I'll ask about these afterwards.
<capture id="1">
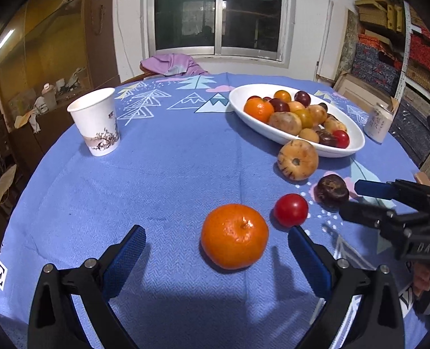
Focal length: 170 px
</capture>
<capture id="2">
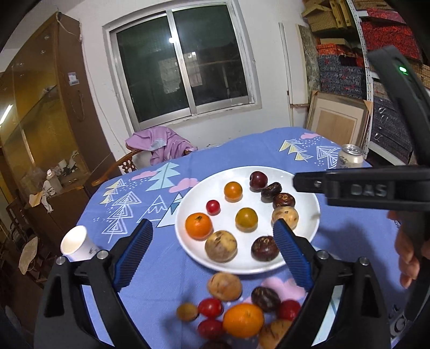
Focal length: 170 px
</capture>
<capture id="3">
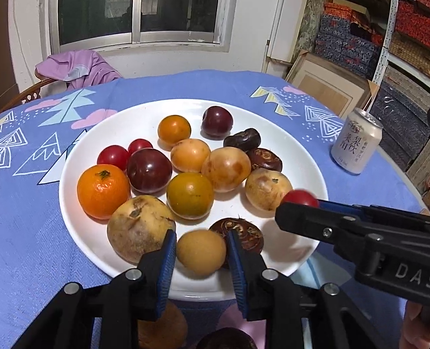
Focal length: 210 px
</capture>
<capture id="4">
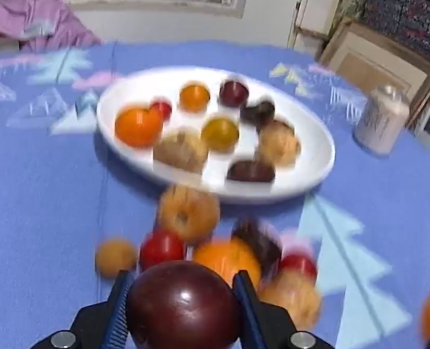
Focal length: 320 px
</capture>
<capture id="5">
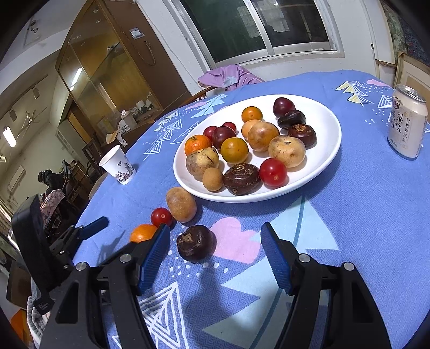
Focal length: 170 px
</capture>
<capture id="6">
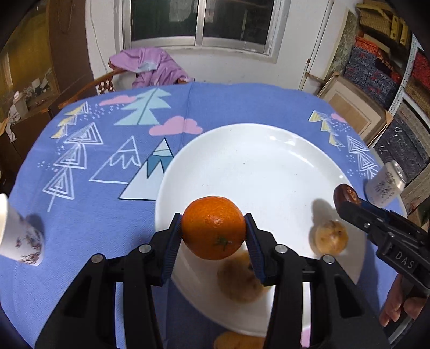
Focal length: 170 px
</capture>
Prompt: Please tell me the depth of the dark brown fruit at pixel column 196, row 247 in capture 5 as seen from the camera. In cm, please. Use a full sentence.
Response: From the lens, the dark brown fruit at pixel column 196, row 247 in capture 5 is about 15.3 cm away.

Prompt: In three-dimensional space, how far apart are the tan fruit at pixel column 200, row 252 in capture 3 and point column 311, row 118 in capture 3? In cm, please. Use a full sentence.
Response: The 3D distance between the tan fruit at pixel column 200, row 252 in capture 3 and point column 311, row 118 in capture 3 comes to 39.2 cm.

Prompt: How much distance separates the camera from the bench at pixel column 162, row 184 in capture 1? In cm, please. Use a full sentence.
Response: Relative to the camera, the bench at pixel column 162, row 184 in capture 1 sits at a depth of 17.9 cm.

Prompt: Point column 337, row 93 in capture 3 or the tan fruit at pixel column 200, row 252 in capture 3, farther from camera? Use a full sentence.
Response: Between point column 337, row 93 in capture 3 and the tan fruit at pixel column 200, row 252 in capture 3, the greater distance from the camera belongs to point column 337, row 93 in capture 3.

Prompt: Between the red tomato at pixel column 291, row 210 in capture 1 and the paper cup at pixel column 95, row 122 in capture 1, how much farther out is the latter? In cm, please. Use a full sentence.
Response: The difference in camera distance, the paper cup at pixel column 95, row 122 in capture 1 minus the red tomato at pixel column 291, row 210 in capture 1, is 4.7 cm.

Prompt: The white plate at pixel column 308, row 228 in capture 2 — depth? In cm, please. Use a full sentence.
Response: The white plate at pixel column 308, row 228 in capture 2 lies at roughly 22.0 cm from the camera.

